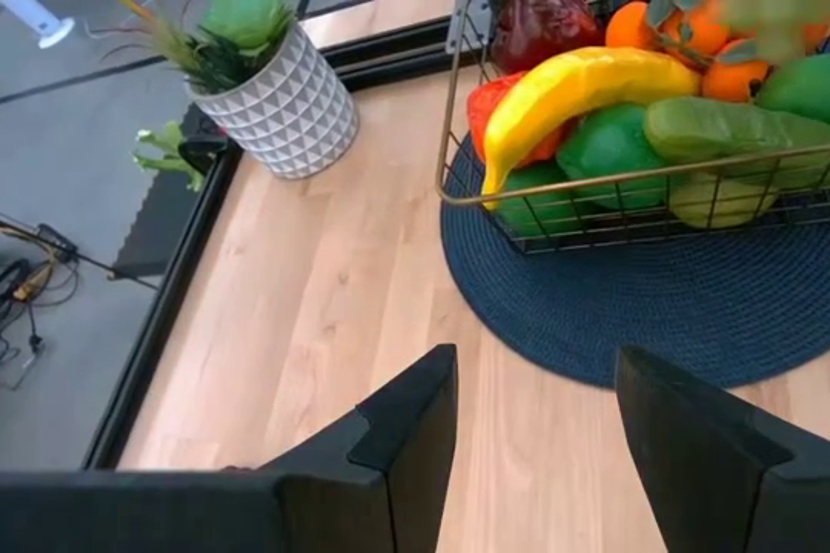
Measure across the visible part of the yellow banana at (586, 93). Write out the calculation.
Actual size ≈ 12.9 cm
Edge pixels: (484, 144), (665, 55)
Size in the image = sqrt((665 - 484)^2 + (144 - 55)^2) = 202 px
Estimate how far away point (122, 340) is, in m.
1.819
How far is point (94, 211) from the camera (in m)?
2.289
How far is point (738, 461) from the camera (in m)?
0.061
